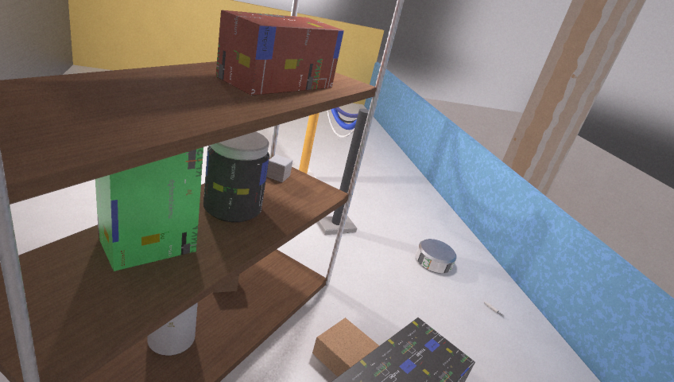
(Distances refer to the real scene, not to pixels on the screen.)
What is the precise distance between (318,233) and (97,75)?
599 mm

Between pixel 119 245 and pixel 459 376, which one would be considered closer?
pixel 119 245

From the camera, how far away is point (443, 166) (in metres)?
1.268

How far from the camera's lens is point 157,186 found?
1.427 ft

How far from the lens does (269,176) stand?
70.6cm

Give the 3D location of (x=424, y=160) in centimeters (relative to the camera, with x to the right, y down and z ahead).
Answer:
(28.3, -9.9, 137.8)

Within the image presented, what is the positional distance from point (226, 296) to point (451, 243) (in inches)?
22.20

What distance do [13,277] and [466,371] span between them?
1.777 feet

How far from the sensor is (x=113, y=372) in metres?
0.552

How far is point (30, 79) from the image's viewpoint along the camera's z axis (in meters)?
0.382

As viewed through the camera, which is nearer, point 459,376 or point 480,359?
point 459,376

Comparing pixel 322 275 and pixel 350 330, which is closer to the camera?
pixel 350 330

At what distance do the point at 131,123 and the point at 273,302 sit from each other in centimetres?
45.1

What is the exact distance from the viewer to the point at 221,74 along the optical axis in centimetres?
49.8

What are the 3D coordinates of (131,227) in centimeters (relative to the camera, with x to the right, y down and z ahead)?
(-21.1, 3.7, 43.9)

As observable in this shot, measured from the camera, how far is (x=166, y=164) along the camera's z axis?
42.9 centimetres

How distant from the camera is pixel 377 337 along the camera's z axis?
0.719 metres
